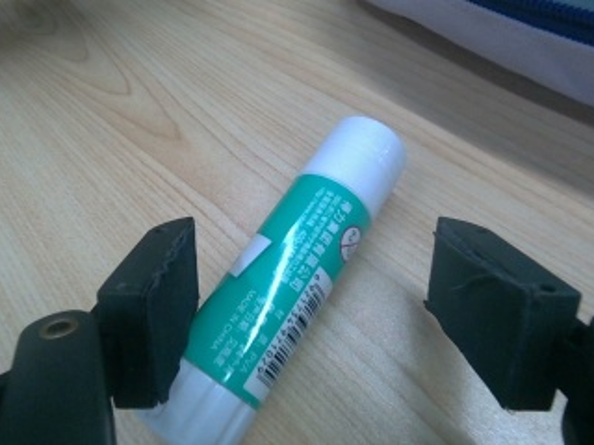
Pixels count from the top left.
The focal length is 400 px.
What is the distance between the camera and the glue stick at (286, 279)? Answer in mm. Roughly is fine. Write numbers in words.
One hundred millimetres
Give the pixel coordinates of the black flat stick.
Not found
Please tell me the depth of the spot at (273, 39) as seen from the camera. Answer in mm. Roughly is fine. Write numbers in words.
One hundred eighty-four millimetres
